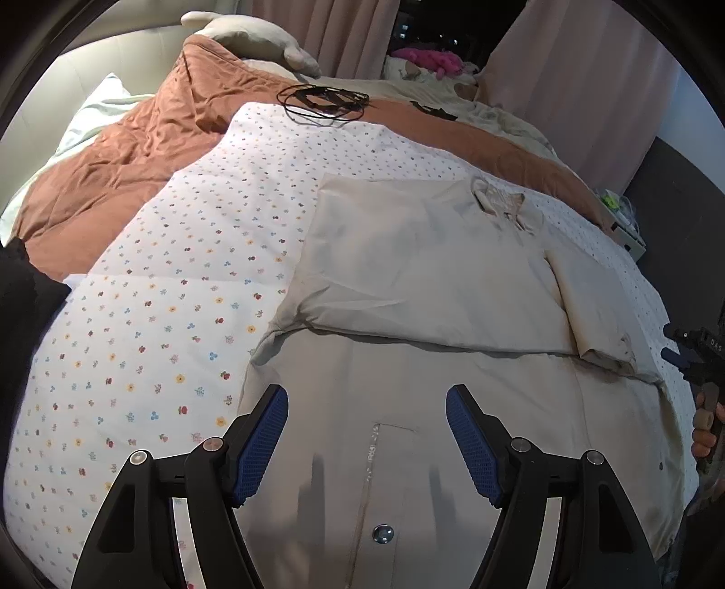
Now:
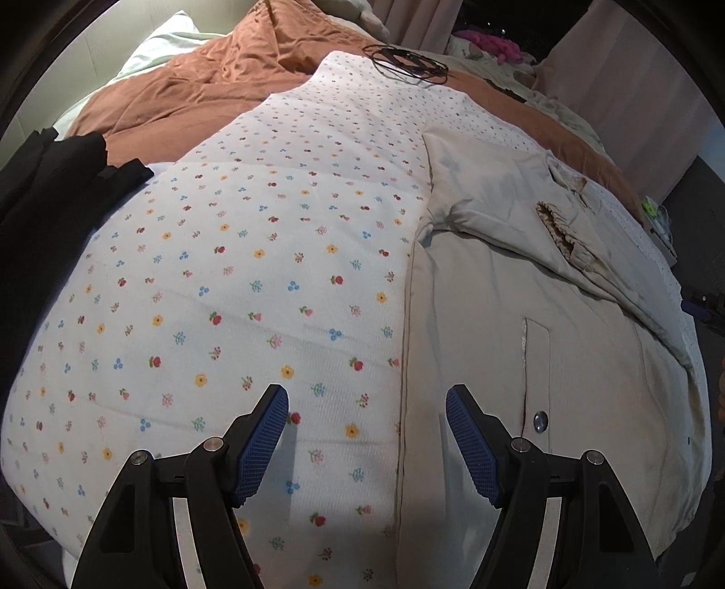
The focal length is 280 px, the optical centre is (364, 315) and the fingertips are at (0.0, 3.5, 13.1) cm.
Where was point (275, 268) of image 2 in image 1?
[142, 401]
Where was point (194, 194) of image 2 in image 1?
[96, 316]
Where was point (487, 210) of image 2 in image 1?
[354, 291]
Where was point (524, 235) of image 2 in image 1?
[402, 310]
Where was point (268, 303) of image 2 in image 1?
[139, 431]
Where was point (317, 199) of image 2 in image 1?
[180, 316]
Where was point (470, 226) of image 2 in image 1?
[321, 323]
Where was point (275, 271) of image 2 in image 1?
[142, 403]
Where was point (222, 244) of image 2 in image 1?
[110, 375]
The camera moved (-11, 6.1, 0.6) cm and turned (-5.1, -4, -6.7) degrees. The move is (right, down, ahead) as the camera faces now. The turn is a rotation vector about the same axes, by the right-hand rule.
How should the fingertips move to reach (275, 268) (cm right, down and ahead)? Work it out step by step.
Match in image 1: (142, 401)
Lens distortion: too large to triangulate
Depth: about 16.8 cm
Right of the camera: about -5.5 cm
Down from the camera: about -2.9 cm
From the fingertips = (right, down, depth) - fingertips = (-5.5, -2.9, 16.8) - (0.0, 3.5, 13.1) = (-5.5, -6.4, 3.7) cm
Between the fingers? no
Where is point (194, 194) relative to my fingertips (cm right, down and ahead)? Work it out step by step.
Match in image 1: (96, 316)
Lens distortion: too large to triangulate
Depth: about 19.7 cm
Right of the camera: about -14.9 cm
Down from the camera: about -10.7 cm
From the fingertips = (right, down, depth) - fingertips = (-14.9, -10.7, 19.7) - (0.0, 3.5, 13.1) = (-14.9, -14.2, 6.6) cm
Between the fingers? no
